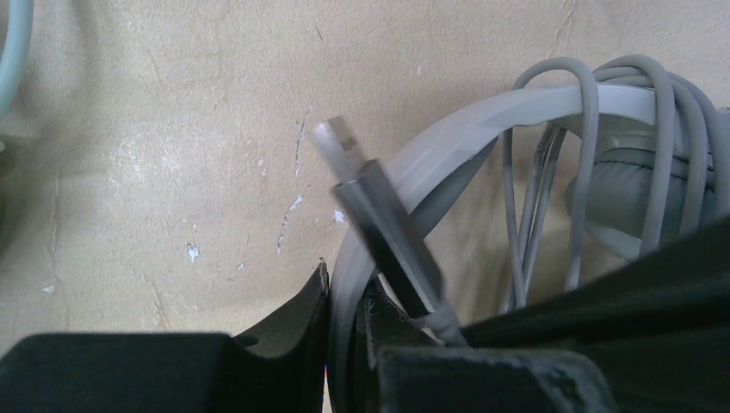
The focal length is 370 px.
Input: camera to the surface at (441, 238) distance pls
(in inches) Round it. Number only.
Output: 8
Input: Can you measure the surface at (128, 31) to the surface at (640, 119)? (in inches) Round it. Number only.
Output: 8
Input: Relative to the surface at (548, 372), how far back does the surface at (640, 119) sit? (in inches) Round it. Number only.
Output: 3
Input: Next, the distance between the surface at (27, 120) and the surface at (548, 372). (in inches) Round it. Number only.
Output: 8
Input: Camera distance of the surface at (100, 252)? (in inches) Round it. Number only.
Output: 7
Input: Camera distance of the surface at (212, 188)? (in inches) Round it. Number only.
Output: 7
